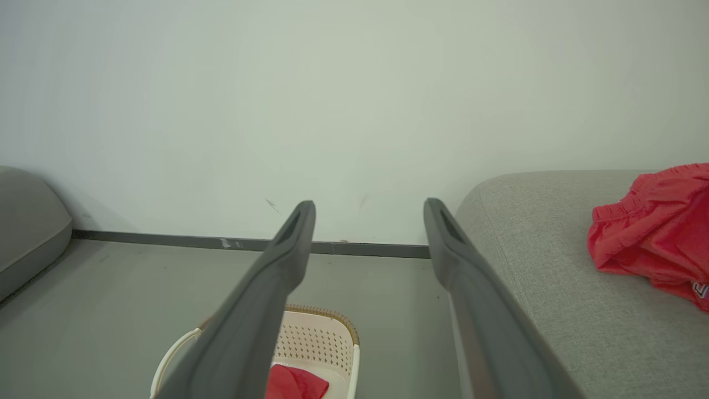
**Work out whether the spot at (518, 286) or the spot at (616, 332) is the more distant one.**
the spot at (518, 286)

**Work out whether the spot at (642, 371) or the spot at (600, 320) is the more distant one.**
the spot at (600, 320)

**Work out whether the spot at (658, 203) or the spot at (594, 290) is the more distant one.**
the spot at (594, 290)

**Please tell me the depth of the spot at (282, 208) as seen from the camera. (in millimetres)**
554 mm

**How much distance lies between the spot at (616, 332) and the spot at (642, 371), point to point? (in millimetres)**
32 mm

